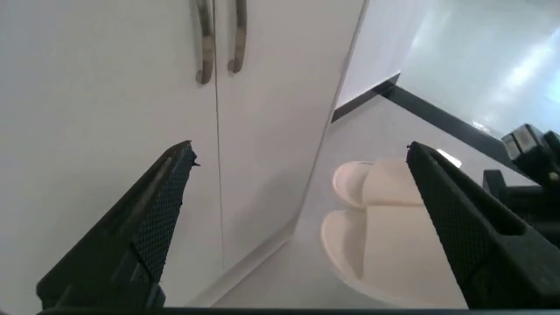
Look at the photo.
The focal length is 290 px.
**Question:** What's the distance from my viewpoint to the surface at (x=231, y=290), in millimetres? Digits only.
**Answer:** 656

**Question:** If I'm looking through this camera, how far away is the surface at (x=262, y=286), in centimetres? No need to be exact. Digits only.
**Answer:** 67

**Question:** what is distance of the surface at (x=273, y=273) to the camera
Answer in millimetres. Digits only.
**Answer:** 705

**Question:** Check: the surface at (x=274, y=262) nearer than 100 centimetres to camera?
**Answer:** yes

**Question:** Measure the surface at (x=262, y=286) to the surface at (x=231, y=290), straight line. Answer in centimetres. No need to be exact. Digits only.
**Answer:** 7

